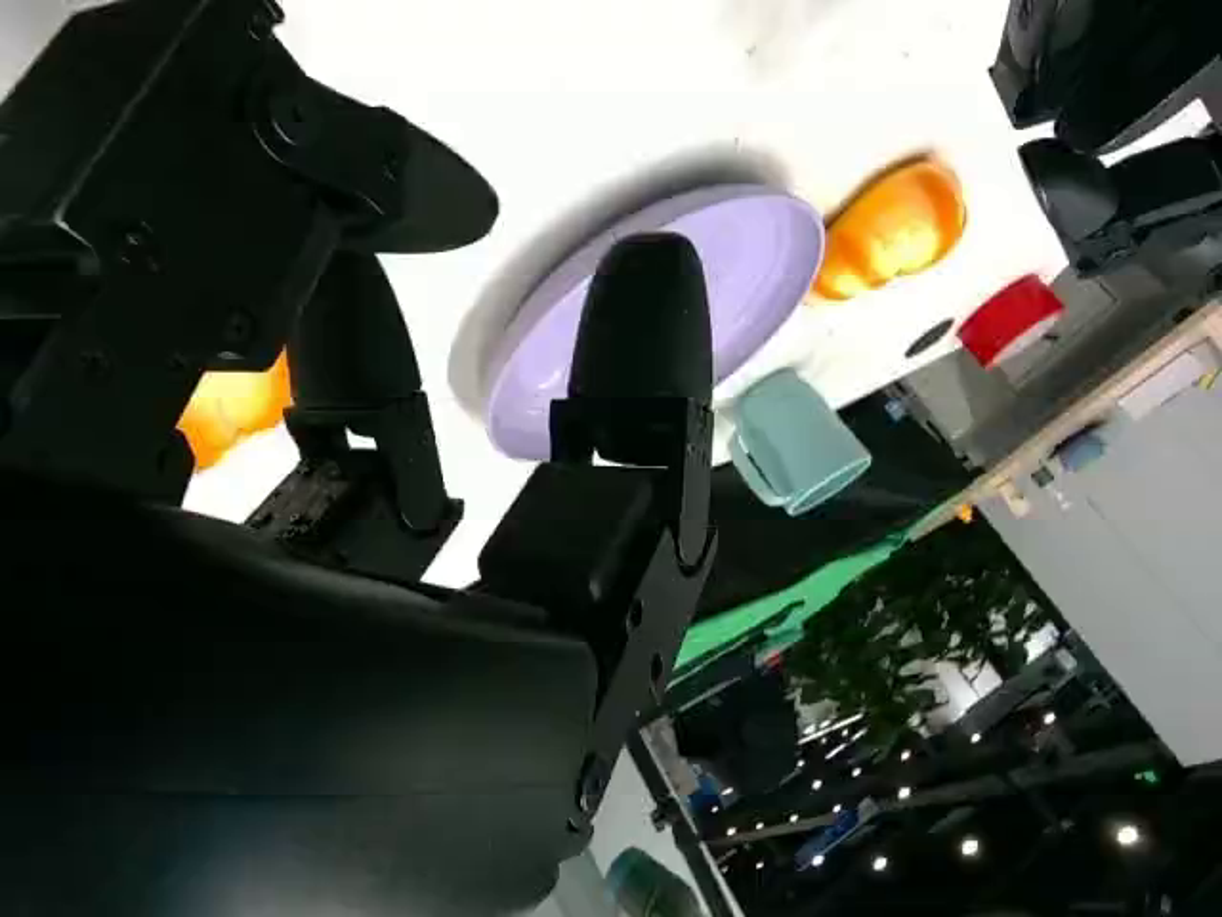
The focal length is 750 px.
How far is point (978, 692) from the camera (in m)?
3.892
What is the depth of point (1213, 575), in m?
2.044
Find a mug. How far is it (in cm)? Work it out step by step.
Position in the image: (795, 453)
Endpoints: (745, 479), (833, 409)
Span in pixels = sqrt((833 - 745)^2 + (479 - 409)^2) = 112 px
Actual span ≈ 8.6 cm
Depth = focal length * actual span / span in pixels = 750 * 8.6 / 112 = 57.6 cm
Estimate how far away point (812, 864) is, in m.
4.614
